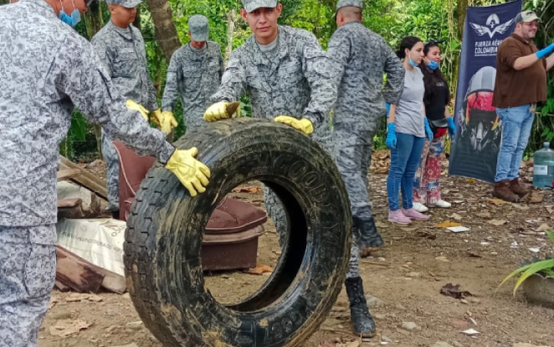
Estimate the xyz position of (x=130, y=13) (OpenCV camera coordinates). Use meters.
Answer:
(-1.23, -1.34, 6.22)

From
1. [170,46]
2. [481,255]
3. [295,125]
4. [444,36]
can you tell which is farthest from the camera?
[444,36]

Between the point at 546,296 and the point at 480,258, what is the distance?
149 centimetres

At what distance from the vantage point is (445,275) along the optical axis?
5.58 metres

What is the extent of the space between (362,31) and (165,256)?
3082 mm

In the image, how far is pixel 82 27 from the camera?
1192 cm

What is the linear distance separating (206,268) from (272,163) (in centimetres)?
194

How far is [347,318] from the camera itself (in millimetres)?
4419

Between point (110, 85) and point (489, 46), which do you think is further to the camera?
point (489, 46)

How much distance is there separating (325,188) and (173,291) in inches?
39.7

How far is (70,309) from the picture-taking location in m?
4.68

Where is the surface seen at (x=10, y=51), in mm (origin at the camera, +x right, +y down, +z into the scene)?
(-1042, -476, 2881)

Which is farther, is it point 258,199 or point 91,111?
point 258,199

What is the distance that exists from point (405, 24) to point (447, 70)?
374cm

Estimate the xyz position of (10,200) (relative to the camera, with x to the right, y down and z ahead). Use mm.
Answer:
(-1051, 107, 2911)

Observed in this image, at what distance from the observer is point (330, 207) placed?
3.88m

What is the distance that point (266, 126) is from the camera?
360 cm

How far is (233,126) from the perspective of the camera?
11.5 ft

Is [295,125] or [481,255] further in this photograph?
[481,255]

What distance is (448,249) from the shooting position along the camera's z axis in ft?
20.9

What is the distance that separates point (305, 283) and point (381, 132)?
31.2 feet

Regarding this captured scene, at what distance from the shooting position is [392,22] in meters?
15.8

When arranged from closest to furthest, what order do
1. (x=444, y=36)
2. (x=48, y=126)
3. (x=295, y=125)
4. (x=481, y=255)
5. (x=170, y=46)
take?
(x=48, y=126), (x=295, y=125), (x=481, y=255), (x=170, y=46), (x=444, y=36)
